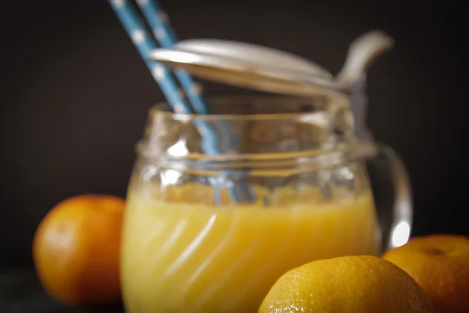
Prompt: In terms of depth, which comes first from the camera: the metal lid at 270,66 or the jar handle at 400,196? Use a full sentence.
Response: Looking at the metal lid at 270,66 and the jar handle at 400,196, what sits nearer the lens is the metal lid.

Prompt: How much length does the metal lid at 270,66 have? Use a full sentence.
Response: The longest side of the metal lid at 270,66 is approximately 3.2 in.

Prompt: What would you say the width of the orange fruit at 80,250 is? Use a full sentence.
Response: The true width of the orange fruit at 80,250 is 1.7 in.

